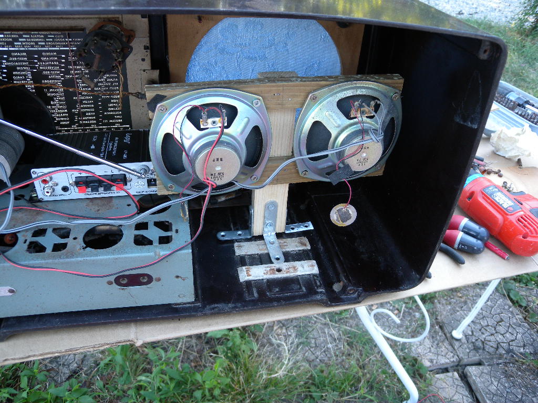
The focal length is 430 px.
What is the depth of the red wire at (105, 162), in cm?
39.2
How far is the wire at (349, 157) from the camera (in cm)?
43.4
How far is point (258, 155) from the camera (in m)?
0.464
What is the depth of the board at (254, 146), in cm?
47.7
